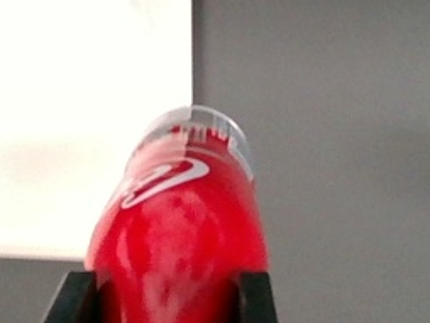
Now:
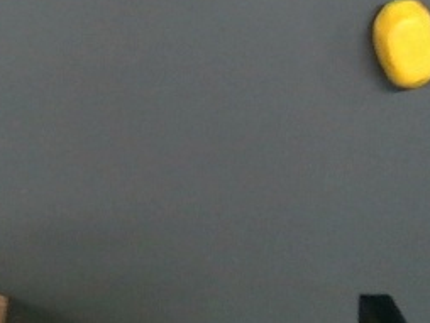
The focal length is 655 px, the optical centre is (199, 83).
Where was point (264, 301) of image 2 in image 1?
out of view
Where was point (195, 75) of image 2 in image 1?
out of view
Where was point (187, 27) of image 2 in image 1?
out of view
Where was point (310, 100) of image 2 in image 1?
out of view
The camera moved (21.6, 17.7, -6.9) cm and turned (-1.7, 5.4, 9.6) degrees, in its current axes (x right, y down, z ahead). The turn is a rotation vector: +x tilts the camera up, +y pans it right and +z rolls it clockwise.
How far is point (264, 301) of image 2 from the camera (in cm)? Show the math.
Match in image 1: out of view, so can't triangulate
Depth by eye ≈ 65.8 cm
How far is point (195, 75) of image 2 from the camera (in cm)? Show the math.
Match in image 1: out of view, so can't triangulate
Depth by eye ≈ 61.9 cm
